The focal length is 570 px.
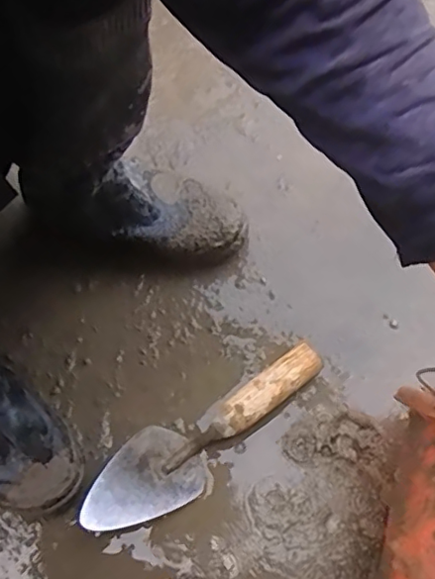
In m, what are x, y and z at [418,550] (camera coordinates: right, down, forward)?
(0.139, 0.181, 0.377)

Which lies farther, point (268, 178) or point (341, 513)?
point (268, 178)

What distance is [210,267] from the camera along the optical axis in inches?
25.06

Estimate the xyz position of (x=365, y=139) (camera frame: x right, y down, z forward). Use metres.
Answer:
(0.080, -0.081, 0.311)

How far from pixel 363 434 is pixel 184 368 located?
7.53 inches

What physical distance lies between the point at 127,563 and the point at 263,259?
348mm

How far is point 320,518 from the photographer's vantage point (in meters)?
0.519

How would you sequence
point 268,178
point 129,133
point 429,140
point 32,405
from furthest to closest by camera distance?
1. point 268,178
2. point 32,405
3. point 129,133
4. point 429,140

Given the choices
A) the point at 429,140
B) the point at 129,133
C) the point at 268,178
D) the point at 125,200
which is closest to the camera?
the point at 429,140

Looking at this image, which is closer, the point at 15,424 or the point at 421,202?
the point at 421,202

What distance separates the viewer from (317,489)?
1.738 feet

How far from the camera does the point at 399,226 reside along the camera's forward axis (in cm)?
33.1

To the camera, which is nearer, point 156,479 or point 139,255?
point 156,479

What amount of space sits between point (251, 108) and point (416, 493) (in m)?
0.523

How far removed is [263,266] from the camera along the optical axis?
2.092ft

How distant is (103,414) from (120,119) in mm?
287

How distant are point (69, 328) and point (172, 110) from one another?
1.031 feet

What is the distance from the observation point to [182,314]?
0.615 metres

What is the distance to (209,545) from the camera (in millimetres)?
504

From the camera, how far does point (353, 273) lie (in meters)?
0.628

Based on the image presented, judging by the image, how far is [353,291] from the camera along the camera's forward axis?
2.031ft

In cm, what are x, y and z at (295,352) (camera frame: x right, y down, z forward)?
(7.7, 6.3, 55.3)
